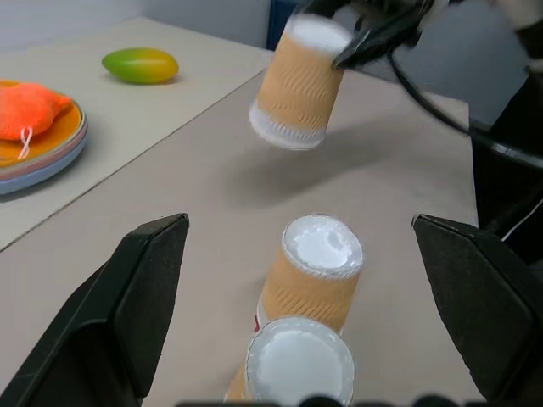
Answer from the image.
[request] What's the 3D distance point (201, 158) to point (114, 285)? (Unit: inches) Roughly is fine.
[reply] About 14 inches apart.
[request] How far is point (263, 181) from me, looking through this camera? (Unit: inches) Roughly is fine.
[reply] Close to 15 inches.
[request] For point (166, 203) and point (117, 320), which is farther from the camera?
[reply] The more distant is point (166, 203).
[request] Depth estimate for point (201, 158), please. (Unit: inches) Roughly is fine.
[reply] 16 inches, roughly.
[request] Report the point-to-point distance between point (166, 203) and point (117, 320). (Unit: inches) Roughly is fine.
[reply] approx 12 inches
[request] Tell me the distance between point (263, 181) and point (81, 297). (Unit: inches) Roughly is fine.
[reply] Best guess: 13 inches.
